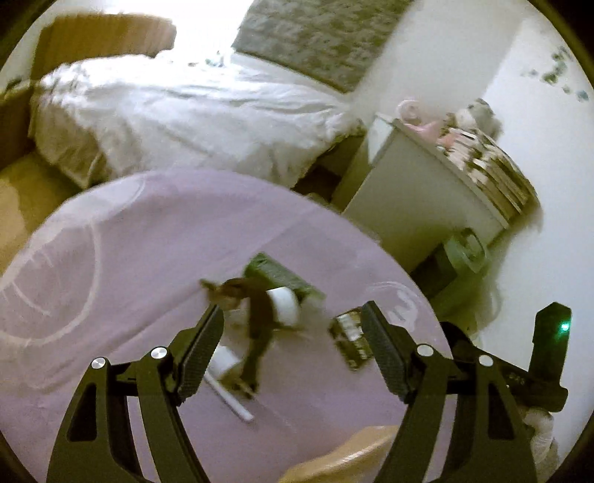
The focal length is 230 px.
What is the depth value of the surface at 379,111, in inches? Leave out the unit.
57.3
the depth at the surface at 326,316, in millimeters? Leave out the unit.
230
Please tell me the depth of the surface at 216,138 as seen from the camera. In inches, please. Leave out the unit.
19.8
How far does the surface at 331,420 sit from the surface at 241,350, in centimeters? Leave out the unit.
10.0
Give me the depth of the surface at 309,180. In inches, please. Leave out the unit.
65.4
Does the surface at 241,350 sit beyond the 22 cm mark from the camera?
no
